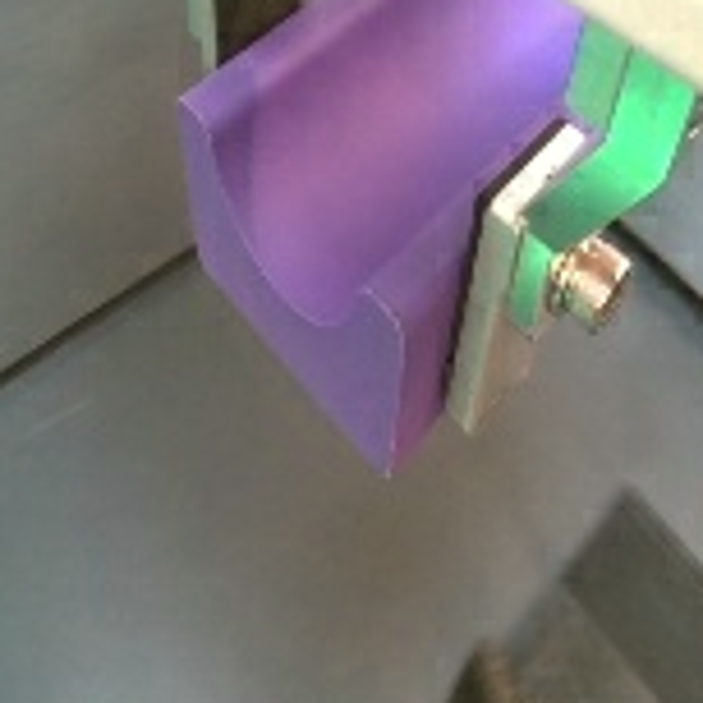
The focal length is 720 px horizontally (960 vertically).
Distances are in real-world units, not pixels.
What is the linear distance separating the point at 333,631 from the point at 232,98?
0.607ft

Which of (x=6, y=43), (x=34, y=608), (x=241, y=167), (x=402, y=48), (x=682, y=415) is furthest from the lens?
(x=682, y=415)

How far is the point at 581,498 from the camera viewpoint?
1.066ft

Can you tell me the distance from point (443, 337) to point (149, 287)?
25.7 centimetres

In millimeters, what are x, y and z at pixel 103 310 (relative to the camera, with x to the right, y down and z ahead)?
(-121, -15, 347)

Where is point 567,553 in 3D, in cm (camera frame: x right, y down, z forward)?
(9.3, 6.6, 31.2)

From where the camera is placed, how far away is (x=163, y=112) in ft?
1.14

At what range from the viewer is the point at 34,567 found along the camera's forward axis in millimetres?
284

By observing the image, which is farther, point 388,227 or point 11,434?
point 11,434

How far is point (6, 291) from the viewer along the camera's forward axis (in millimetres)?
317

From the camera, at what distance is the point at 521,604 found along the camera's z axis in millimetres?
298

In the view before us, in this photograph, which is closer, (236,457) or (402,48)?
(402,48)

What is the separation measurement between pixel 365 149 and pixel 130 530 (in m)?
0.18

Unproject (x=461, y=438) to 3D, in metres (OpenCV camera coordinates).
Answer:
(0.050, 0.030, 0.334)

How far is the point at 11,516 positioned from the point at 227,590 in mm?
95

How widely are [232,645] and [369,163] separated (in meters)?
0.17

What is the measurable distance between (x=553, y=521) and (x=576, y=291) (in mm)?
224

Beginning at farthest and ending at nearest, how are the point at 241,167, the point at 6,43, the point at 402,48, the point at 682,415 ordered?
1. the point at 682,415
2. the point at 6,43
3. the point at 402,48
4. the point at 241,167

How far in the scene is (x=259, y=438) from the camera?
323mm

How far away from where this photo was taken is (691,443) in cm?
34.5

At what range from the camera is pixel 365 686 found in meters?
0.28

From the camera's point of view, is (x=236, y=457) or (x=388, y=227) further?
(x=236, y=457)

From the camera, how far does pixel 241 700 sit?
268 millimetres
